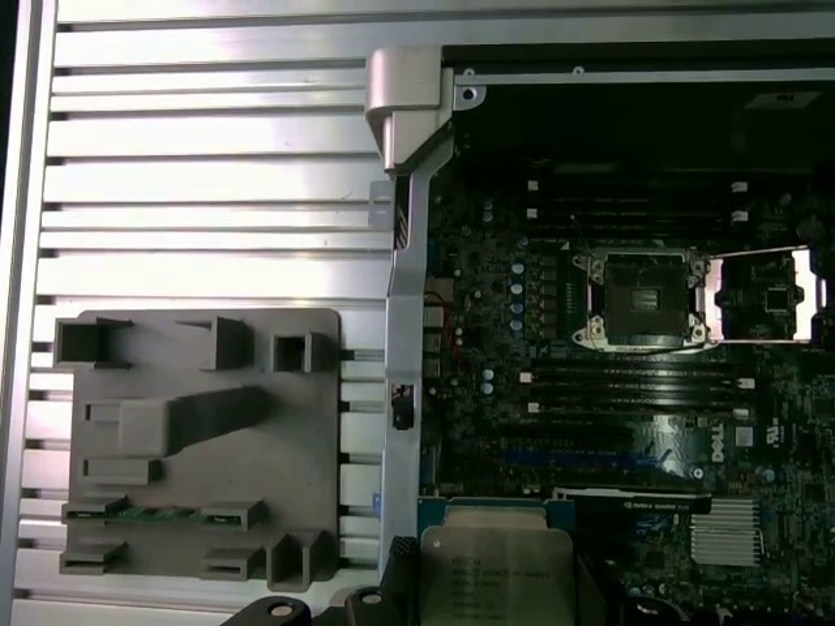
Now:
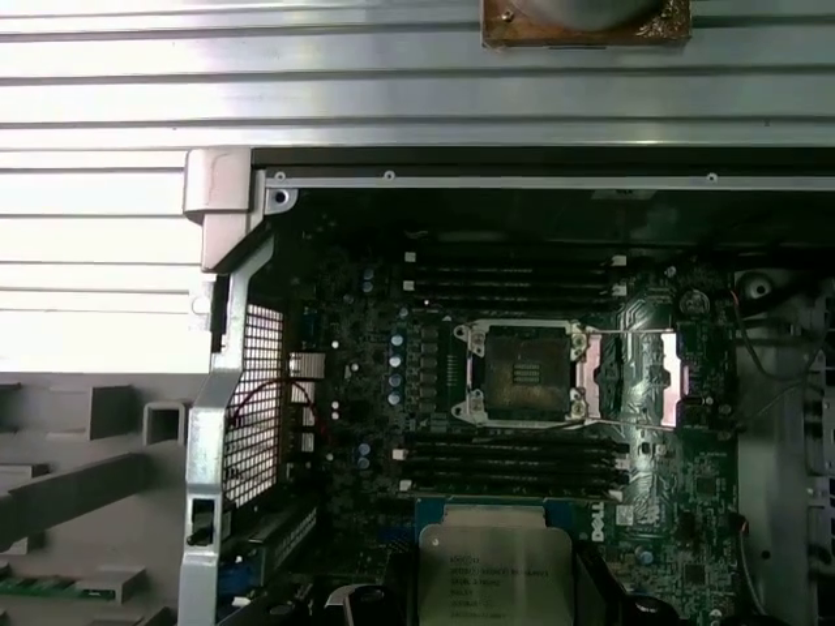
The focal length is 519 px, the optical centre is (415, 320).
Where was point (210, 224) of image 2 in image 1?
[398, 122]
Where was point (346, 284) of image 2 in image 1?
[462, 217]
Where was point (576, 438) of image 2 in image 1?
[695, 363]
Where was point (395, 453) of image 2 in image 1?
[522, 376]
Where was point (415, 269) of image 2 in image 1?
[534, 199]
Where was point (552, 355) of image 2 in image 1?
[670, 282]
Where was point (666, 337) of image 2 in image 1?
[797, 254]
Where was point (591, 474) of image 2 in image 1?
[711, 396]
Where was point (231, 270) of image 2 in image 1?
[411, 170]
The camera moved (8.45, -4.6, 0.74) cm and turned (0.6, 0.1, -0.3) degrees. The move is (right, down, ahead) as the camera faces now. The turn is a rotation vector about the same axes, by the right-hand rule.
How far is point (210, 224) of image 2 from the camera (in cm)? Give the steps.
Match in image 1: (398, 122)
Lens distortion: small
Corrected for the turn = (398, 122) rotated by (-0.6, -0.1, 0.3) degrees = (398, 128)
Disparity in x = 398 - 210 = 188 px
Pixels from centre = 398 - 415 = -17 px
Depth = (focal length * move right - pixels from centre * move ahead) / disparity = (519 * 8.45 - (-17) * 0.74) / 188 = (4385.55 - (-12.58)) / 188 = 4398.13 / 188 = 23.4 cm
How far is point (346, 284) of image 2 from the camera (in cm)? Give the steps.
Match in image 1: (462, 217)
Lens distortion: small
Corrected for the turn = (462, 217) rotated by (-0.6, -0.1, 0.3) degrees = (462, 223)
Disparity in x = 462 - 346 = 116 px
Pixels from centre = 462 - 415 = 47 px
Depth = (focal length * move right - pixels from centre * move ahead) / disparity = (519 * 8.45 - 47 * 0.74) / 116 = (4385.55 - 34.78) / 116 = 4350.77 / 116 = 37.5 cm
